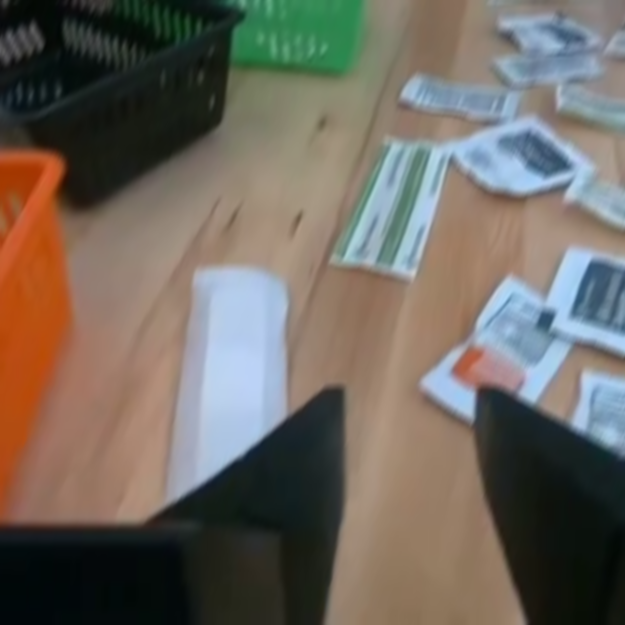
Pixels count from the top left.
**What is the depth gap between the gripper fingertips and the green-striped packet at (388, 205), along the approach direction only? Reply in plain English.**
Roughly 15.2 cm.

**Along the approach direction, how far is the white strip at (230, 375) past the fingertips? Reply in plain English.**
The white strip at (230, 375) is 6.8 cm ahead.

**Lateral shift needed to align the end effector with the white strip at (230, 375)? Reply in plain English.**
Roughly 5.3 cm to the left for the white strip at (230, 375).

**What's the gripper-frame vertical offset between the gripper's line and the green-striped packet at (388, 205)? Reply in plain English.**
1.8 cm up in the tool frame.

